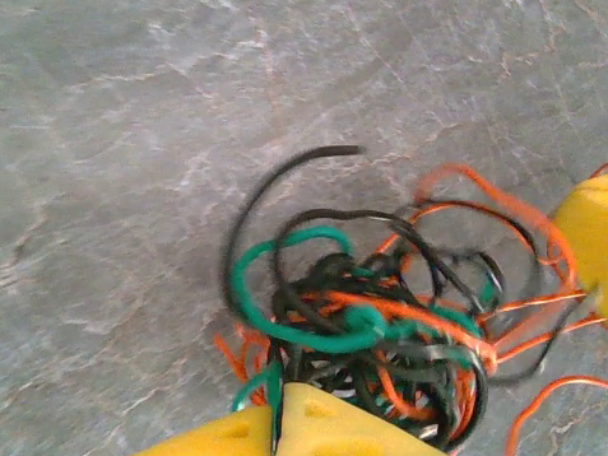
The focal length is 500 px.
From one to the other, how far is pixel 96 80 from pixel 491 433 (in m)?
0.197

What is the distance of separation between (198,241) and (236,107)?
45 mm

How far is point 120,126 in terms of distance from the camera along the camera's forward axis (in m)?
0.145

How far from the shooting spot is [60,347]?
13.7 centimetres

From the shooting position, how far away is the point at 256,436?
7.0 centimetres

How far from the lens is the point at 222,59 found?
0.523 feet

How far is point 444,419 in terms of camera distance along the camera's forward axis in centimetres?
12.9

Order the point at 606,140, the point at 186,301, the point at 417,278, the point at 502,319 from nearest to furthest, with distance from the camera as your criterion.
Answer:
the point at 186,301 → the point at 417,278 → the point at 502,319 → the point at 606,140

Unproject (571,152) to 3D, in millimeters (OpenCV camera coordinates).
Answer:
(119, -34, 231)

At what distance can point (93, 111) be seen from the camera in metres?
0.142

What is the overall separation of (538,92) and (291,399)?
19.7 centimetres

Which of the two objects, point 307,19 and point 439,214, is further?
point 439,214

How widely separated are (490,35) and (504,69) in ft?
0.050

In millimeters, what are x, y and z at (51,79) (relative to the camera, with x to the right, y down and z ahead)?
(-72, -42, 137)

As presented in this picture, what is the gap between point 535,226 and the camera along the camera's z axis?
0.221m

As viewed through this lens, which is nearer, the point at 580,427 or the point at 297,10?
the point at 297,10

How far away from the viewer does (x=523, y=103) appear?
0.218 metres

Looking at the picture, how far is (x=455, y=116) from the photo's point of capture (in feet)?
0.662

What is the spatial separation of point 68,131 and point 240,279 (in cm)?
6.8

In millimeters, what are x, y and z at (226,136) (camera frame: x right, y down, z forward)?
(-25, -29, 160)

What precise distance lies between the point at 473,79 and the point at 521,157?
0.040m

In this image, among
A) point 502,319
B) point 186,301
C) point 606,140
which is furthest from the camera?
point 606,140

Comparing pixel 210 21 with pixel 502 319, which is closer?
pixel 210 21
